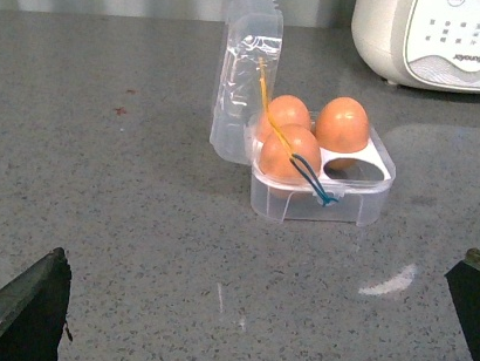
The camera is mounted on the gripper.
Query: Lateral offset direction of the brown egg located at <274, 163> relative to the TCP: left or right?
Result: Right.
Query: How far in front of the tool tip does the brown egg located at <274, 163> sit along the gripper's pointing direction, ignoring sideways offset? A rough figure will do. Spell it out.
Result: Eight inches.
